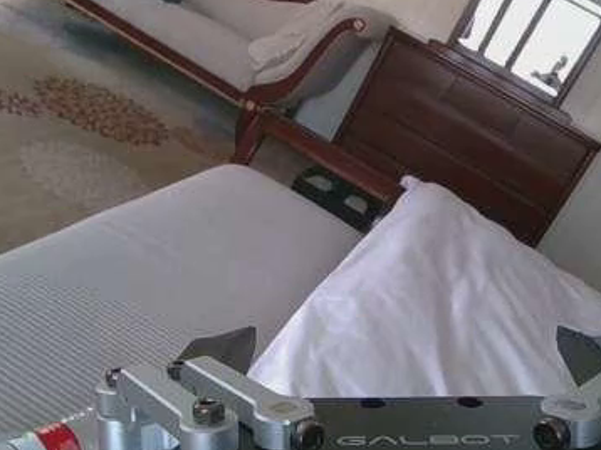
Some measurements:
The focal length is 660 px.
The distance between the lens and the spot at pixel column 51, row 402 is 82cm.
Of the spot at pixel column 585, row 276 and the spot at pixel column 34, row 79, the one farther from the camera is the spot at pixel column 585, row 276.
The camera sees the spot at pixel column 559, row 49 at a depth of 331cm.
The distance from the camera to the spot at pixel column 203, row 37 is 323cm.
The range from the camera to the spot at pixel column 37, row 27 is 340cm.
